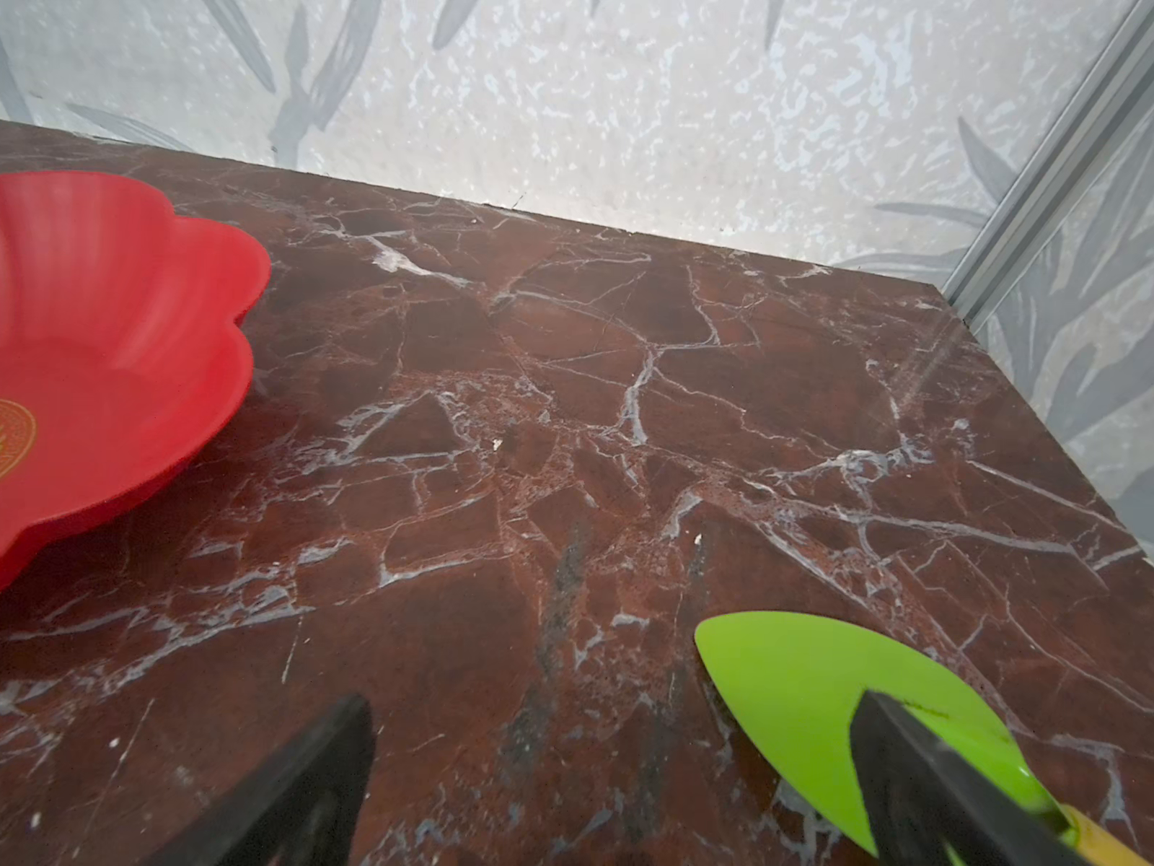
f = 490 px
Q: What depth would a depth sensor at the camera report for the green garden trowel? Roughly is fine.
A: approximately 169 mm
